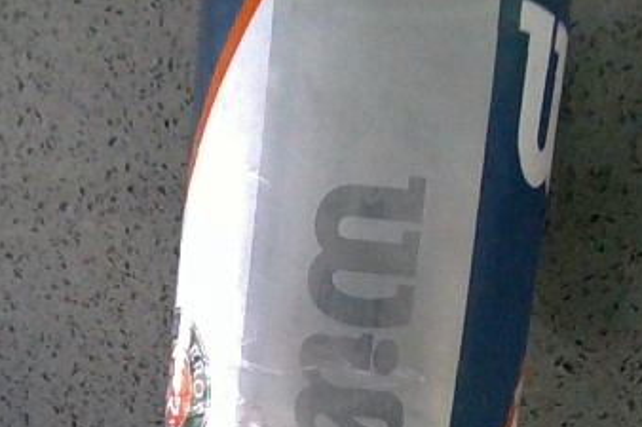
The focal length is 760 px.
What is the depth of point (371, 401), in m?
0.120
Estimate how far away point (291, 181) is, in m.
0.120
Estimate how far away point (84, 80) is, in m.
0.235
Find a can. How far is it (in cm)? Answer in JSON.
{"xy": [356, 336], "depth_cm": 11.9}
